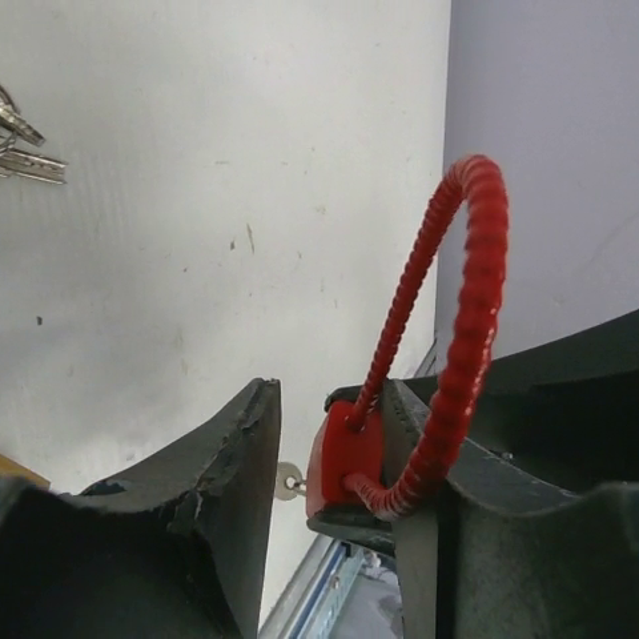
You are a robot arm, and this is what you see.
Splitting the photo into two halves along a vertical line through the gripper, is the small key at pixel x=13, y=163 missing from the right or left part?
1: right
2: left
1
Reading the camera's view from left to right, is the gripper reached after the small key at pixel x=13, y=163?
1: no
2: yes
2
